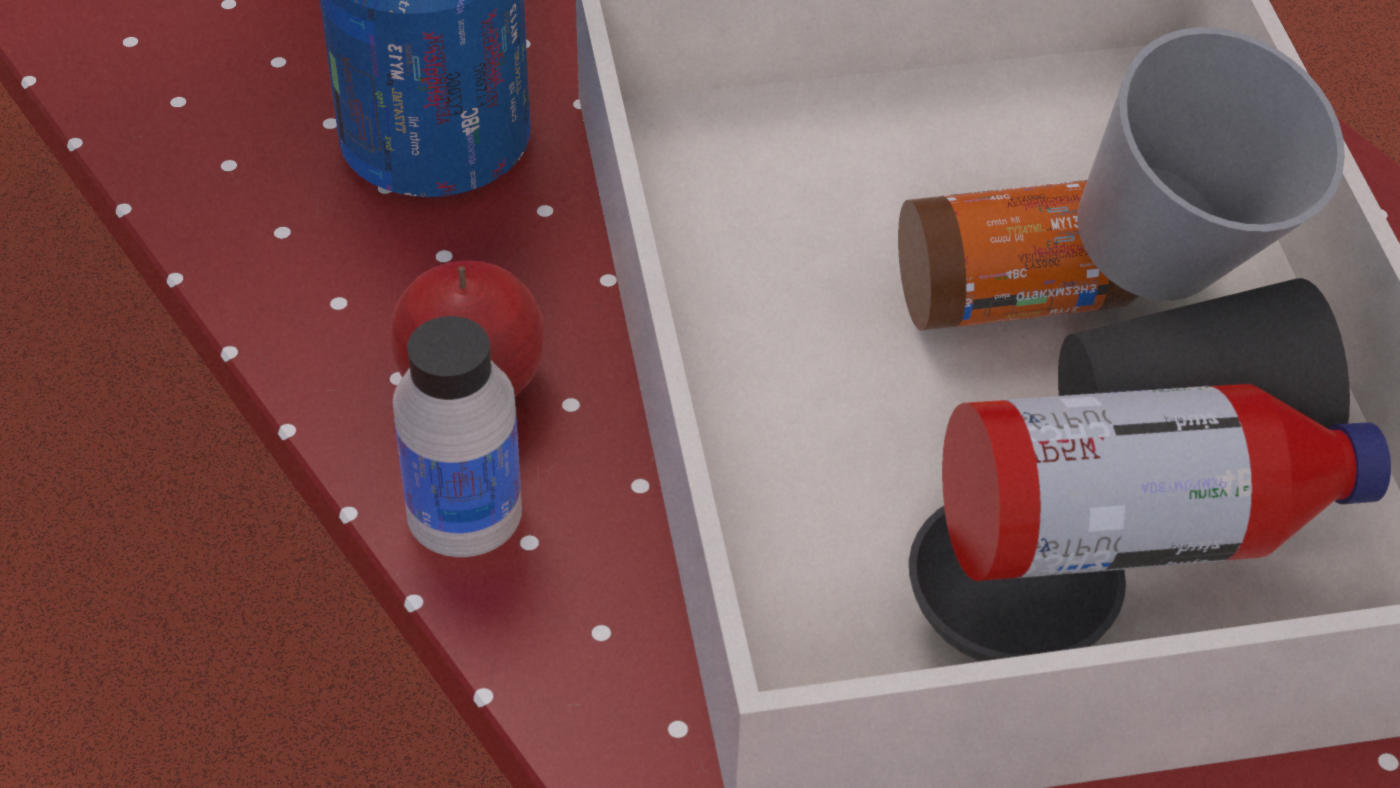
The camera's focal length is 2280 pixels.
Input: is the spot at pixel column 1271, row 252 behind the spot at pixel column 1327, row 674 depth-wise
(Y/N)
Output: Y
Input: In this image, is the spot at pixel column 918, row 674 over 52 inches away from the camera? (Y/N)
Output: N
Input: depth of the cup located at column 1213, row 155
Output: ~36.9 inches
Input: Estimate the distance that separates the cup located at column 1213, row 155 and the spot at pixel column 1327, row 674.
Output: ~9.4 inches
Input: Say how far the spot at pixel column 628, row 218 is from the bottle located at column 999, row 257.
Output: ~6.0 inches
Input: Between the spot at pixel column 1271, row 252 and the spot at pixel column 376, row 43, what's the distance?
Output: ~15.7 inches
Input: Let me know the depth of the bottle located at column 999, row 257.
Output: ~36.8 inches
